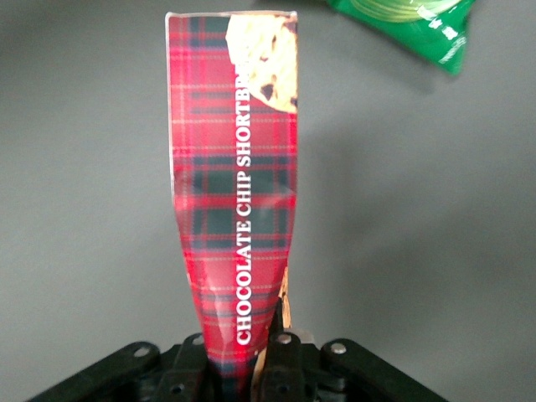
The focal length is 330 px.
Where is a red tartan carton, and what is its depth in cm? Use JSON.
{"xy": [233, 60], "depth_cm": 8.8}
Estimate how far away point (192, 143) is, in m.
0.089
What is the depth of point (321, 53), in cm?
30.2
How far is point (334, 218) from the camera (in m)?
0.317
